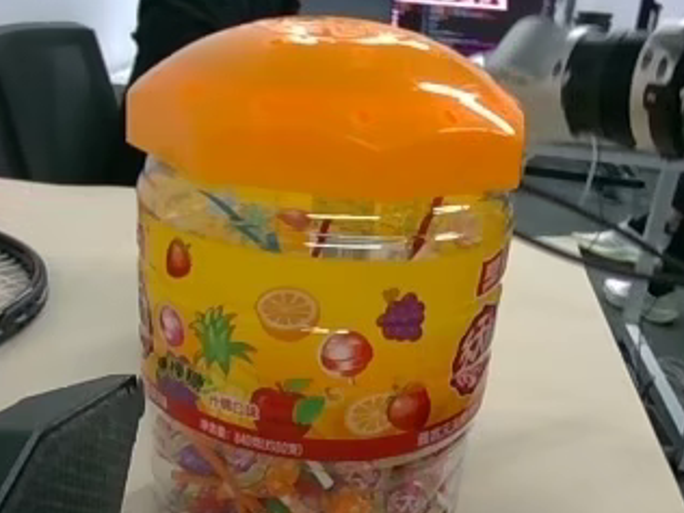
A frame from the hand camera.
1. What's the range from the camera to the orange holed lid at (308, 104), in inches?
roughly 9.7 in
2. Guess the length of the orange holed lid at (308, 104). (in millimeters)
roughly 132 mm
